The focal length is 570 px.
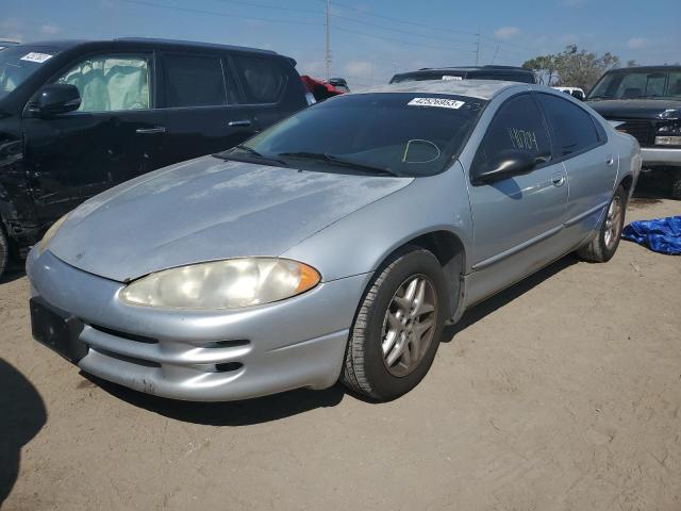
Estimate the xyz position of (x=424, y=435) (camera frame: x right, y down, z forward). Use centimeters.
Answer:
(35, 76, 240)

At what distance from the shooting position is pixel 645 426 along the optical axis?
2.52m

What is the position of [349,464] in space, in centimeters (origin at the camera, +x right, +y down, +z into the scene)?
(4, 81, 222)

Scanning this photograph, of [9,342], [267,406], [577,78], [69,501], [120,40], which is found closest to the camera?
[69,501]

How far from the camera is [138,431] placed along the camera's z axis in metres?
2.38

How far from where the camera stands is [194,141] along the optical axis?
15.5 ft

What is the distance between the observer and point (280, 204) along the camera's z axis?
2.51m

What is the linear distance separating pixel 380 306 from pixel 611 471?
1.10 metres

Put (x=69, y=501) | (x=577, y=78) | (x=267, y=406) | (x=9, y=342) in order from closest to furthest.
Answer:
(x=69, y=501), (x=267, y=406), (x=9, y=342), (x=577, y=78)

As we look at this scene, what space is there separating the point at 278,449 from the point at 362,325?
0.60 meters

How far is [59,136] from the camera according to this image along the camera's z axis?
3.92 meters

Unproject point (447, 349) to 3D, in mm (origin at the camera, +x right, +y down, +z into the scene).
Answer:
(593, 522, 3170)

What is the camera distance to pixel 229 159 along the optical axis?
3395 mm

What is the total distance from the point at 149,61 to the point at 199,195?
2.39 metres

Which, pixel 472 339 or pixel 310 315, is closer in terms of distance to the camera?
pixel 310 315

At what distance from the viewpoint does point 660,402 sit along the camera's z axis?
271 cm

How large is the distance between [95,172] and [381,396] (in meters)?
2.77

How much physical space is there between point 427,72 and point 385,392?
26.5 feet

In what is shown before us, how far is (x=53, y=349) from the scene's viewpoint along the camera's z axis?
7.75 feet

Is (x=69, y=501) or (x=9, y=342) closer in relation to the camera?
(x=69, y=501)

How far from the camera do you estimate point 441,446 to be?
7.68ft

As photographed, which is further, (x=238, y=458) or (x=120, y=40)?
(x=120, y=40)

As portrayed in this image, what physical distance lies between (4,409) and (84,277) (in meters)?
0.77
